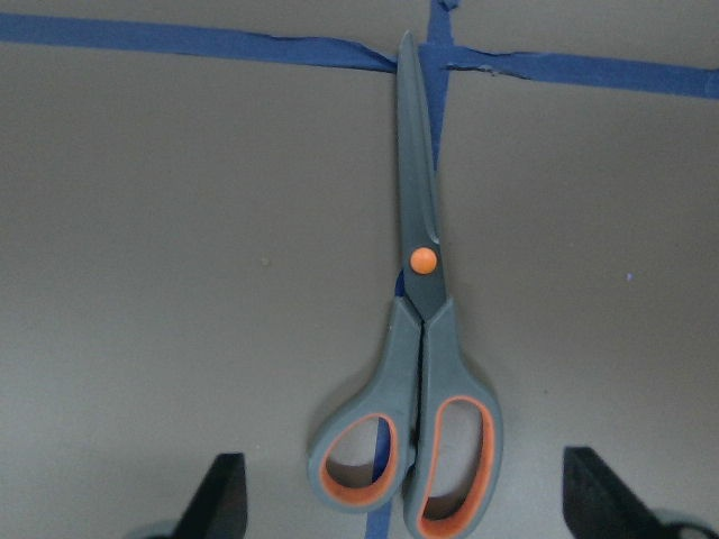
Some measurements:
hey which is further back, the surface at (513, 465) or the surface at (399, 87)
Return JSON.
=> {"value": "surface at (513, 465)"}
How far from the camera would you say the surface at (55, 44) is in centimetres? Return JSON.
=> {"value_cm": 19.0}
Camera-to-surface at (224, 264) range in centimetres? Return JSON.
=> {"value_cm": 20.7}
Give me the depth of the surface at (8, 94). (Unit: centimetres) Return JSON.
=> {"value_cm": 19.5}
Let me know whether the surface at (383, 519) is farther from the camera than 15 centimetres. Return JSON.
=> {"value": true}
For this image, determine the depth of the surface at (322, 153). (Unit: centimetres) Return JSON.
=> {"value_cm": 19.6}
